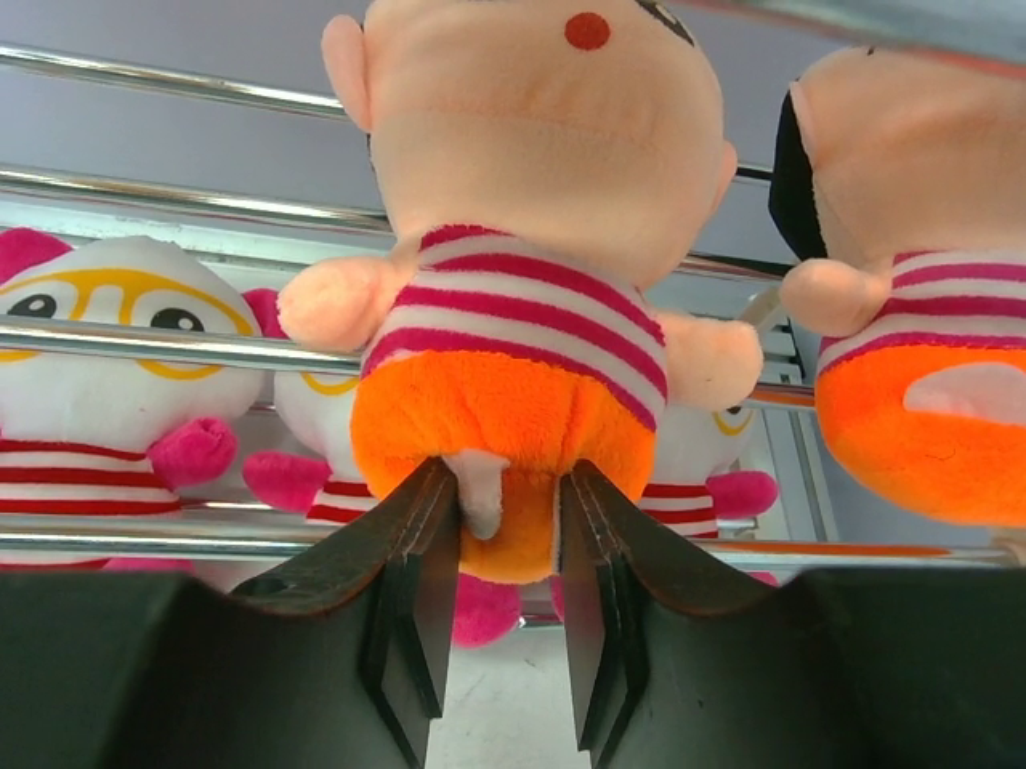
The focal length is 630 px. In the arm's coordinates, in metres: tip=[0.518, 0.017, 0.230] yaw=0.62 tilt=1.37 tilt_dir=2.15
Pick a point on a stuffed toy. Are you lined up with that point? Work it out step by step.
Stuffed toy: at (105, 433)
Spot straight below the gripper: (497, 461)
Offset right in the image: about -0.143 m
Offset up in the image: about 0.052 m
Image right, in the arm's axes = (cos(yaw), sin(yaw)) = (cos(0.62), sin(0.62)) = (0.814, 0.581)
Image up, in the arm's axes = (-sin(yaw), cos(yaw)) = (-0.581, 0.814)
Move = offset right * image right + offset up * image up = -0.143 * (0.814, 0.581) + 0.052 * (-0.581, 0.814) = (-0.147, -0.041) m
Target = tip + move = (0.518, 0.017) + (-0.147, -0.041) = (0.371, -0.024) m
Distance to move = sqrt((-0.147)^2 + (-0.041)^2) = 0.153 m
Lined up (within 0.02 m)? 0.153 >= 0.02, so no
